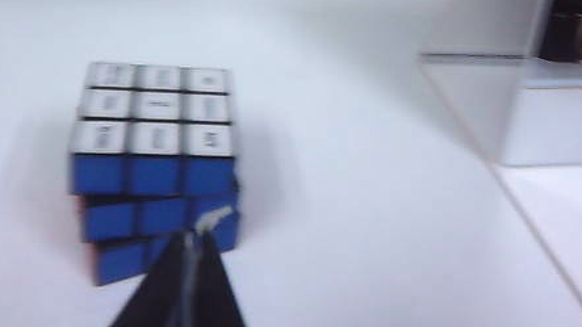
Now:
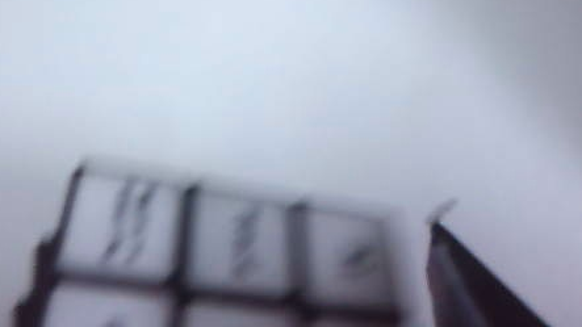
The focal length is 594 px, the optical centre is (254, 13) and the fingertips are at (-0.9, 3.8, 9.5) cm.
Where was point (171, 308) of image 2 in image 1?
[132, 93]
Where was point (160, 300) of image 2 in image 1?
[128, 91]
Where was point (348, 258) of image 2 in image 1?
[206, 80]
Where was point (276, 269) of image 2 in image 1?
[175, 83]
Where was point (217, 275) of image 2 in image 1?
[150, 85]
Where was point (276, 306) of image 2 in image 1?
[175, 91]
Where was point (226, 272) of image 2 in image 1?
[154, 84]
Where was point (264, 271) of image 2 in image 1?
[170, 84]
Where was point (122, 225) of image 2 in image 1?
[110, 75]
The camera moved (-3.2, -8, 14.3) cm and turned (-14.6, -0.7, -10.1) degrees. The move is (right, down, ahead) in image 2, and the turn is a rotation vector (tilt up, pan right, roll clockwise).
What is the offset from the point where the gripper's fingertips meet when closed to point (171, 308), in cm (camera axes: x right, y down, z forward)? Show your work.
Match in image 1: (132, 93)
Lens distortion: small
Corrected for the turn = (132, 93) rotated by (14.6, 0.7, 10.1) degrees = (140, -81)
Parallax in y = -81 − 308 = -389 px
Pixels from centre = -81 − 13 = -94 px
Depth = (focal length × move down − pixels from centre × move ahead) ÷ parallax = (594 × (-8) − (-94) × 14.3) ÷ (-389) = (-4752 − (-1344.2)) ÷ (-389) = -3407.8 ÷ (-389) = 8.8 cm
Right of the camera = (x − centre x) × depth ÷ focal length = (171 − 254) × 8.8 ÷ 594 = -1.2 cm
Down from the camera = (y − centre y) × depth ÷ focal length = (308 − 13) × 8.8 ÷ 594 = 4.4 cm
From the fingertips = (right, down, depth) − fingertips = (-1.2, 4.4, 8.8) − (-0.9, 3.8, 9.5) = (-0.3, 0.6, -0.7) cm
Between the fingers? yes
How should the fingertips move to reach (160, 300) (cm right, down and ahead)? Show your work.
Match in image 1: (128, 91)
Lens distortion: small
Corrected for the turn = (128, 91) rotated by (14.6, 0.7, 10.1) degrees = (137, -83)
Parallax in y = -83 − 300 = -383 px
Pixels from centre = -83 − 13 = -96 px
Depth = (focal length × move down − pixels from centre × move ahead) ÷ parallax = (594 × (-8) − (-96) × 14.3) ÷ (-383) = (-4752 − (-1372.8)) ÷ (-383) = -3379.2 ÷ (-383) = 8.8 cm
Right of the camera = (x − centre x) × depth ÷ focal length = (160 − 254) × 8.8 ÷ 594 = -1.4 cm
Down from the camera = (y − centre y) × depth ÷ focal length = (300 − 13) × 8.8 ÷ 594 = 4.3 cm
From the fingertips = (right, down, depth) − fingertips = (-1.4, 4.3, 8.8) − (-0.9, 3.8, 9.5) = (-0.5, 0.5, -0.7) cm
Between the fingers? yes
